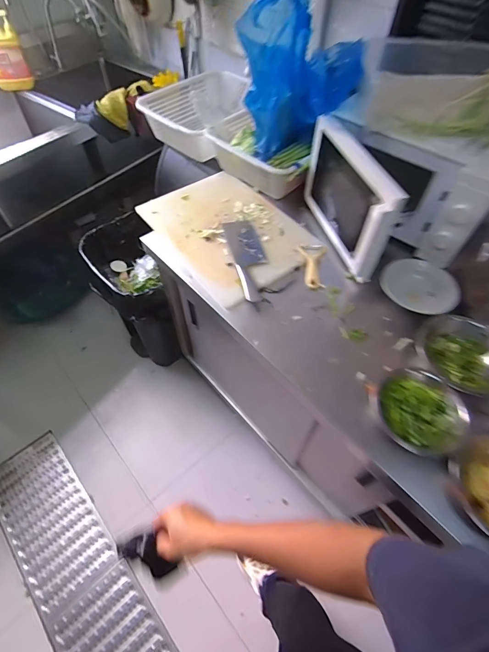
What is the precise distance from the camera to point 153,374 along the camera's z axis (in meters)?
1.598

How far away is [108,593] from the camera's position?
3.687ft

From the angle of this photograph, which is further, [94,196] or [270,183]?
[94,196]

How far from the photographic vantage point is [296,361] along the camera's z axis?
0.725 meters

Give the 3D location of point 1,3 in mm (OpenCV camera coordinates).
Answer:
(-1011, -1339, 1415)

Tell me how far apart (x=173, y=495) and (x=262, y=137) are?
1.286 m

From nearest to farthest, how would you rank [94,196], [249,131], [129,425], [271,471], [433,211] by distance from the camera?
1. [433,211]
2. [249,131]
3. [271,471]
4. [129,425]
5. [94,196]

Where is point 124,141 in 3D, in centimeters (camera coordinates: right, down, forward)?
(-54.8, -83.9, 155.1)

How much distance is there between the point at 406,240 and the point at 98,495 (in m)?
1.381

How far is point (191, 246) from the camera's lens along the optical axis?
926mm

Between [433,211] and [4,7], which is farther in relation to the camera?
[4,7]

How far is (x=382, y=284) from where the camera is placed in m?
0.802

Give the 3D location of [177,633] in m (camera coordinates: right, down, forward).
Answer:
(-0.210, 0.967, 1.071)

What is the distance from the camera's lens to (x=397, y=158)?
794 millimetres

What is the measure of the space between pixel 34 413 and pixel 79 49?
1787mm

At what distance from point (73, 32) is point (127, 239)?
3.691 feet

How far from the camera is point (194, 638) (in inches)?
41.95

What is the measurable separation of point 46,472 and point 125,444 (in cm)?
30.6

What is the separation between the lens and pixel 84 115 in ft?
4.497

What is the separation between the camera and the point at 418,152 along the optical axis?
750 mm

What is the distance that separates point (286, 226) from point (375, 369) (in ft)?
1.567

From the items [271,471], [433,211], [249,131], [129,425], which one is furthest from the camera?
[129,425]

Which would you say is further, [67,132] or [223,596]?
[67,132]
